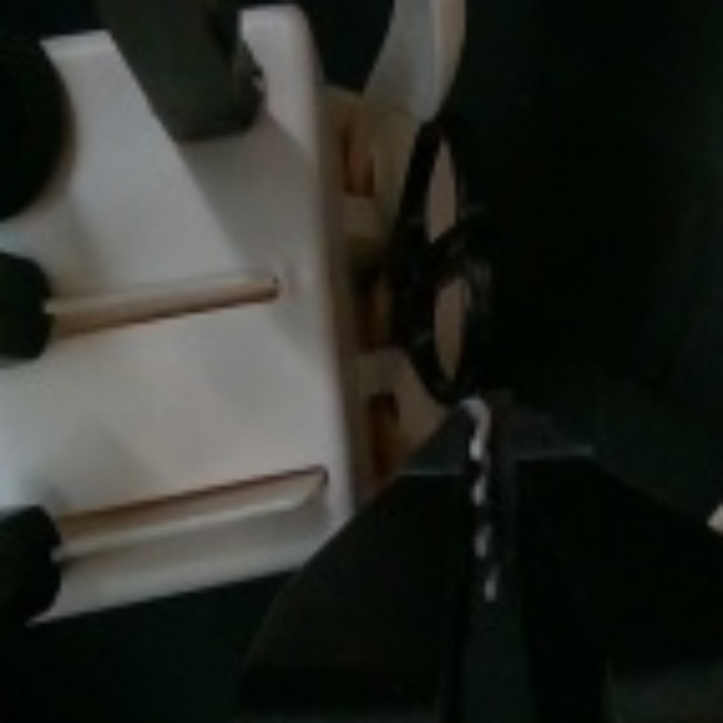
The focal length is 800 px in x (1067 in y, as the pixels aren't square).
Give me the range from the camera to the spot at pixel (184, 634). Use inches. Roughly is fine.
Roughly 12 in
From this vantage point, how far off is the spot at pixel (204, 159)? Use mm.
Roughly 141 mm
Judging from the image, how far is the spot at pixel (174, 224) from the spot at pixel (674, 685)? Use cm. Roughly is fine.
Roughly 10 cm
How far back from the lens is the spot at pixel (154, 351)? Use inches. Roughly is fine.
Roughly 6 in
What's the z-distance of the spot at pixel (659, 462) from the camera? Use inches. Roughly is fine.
Roughly 8 in
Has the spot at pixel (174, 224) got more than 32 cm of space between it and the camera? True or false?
False
